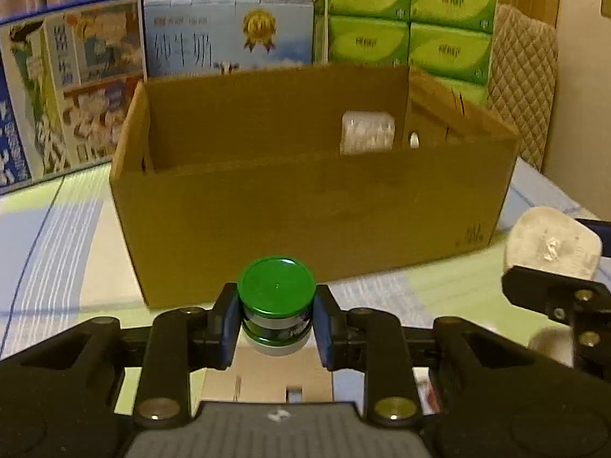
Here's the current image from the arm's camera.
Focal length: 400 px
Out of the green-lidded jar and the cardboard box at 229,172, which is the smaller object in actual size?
green-lidded jar
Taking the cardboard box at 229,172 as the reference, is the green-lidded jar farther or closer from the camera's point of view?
closer
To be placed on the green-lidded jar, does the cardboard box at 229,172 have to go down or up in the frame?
down
